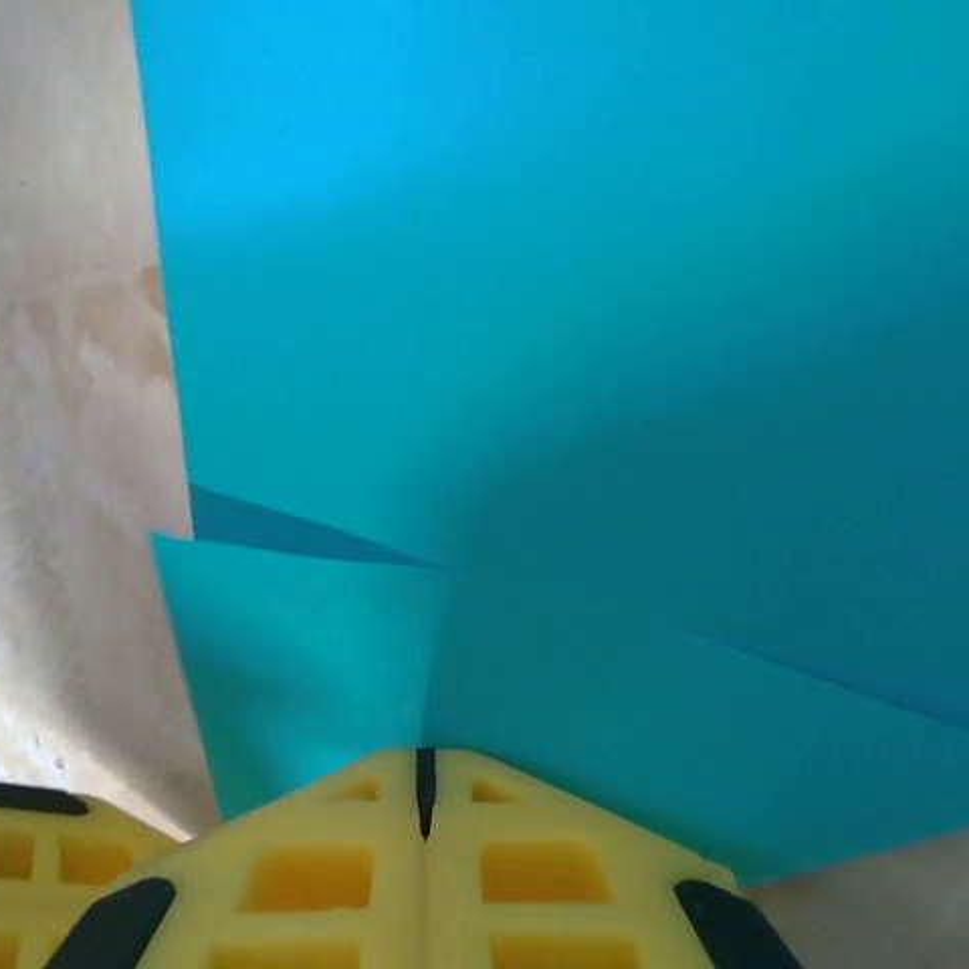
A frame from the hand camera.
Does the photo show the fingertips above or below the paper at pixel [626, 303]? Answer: Below
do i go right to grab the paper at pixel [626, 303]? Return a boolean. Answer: True
